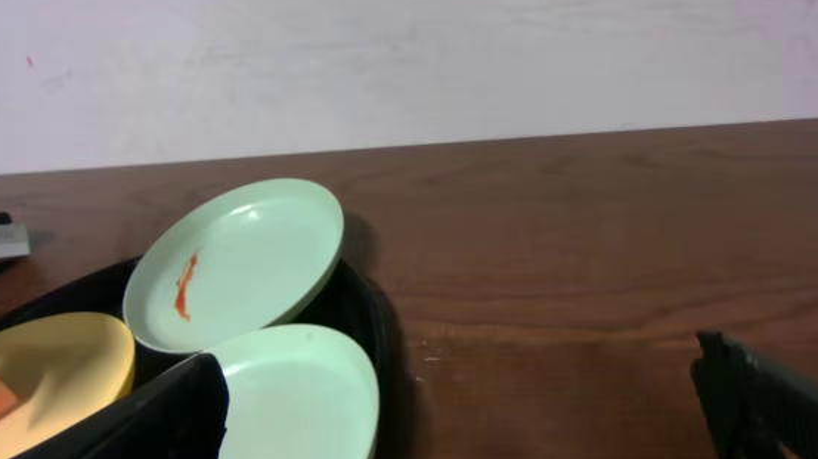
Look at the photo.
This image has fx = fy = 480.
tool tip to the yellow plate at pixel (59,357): 39 cm.
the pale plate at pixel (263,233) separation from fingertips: 37 cm.
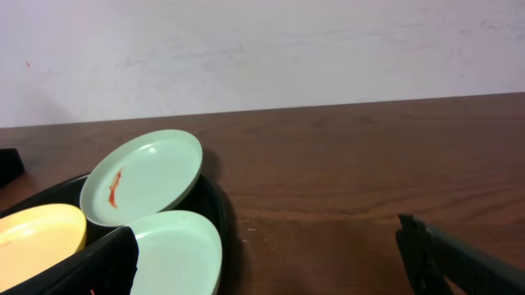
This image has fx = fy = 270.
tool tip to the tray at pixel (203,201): 27 cm.
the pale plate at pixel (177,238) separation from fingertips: 24 cm.
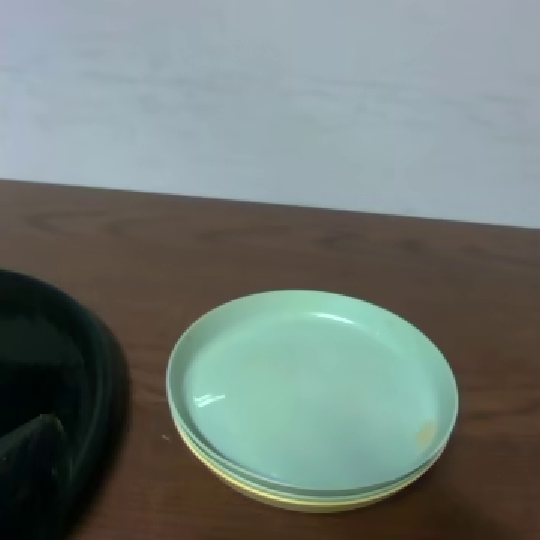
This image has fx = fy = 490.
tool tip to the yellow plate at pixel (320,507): 18 cm.
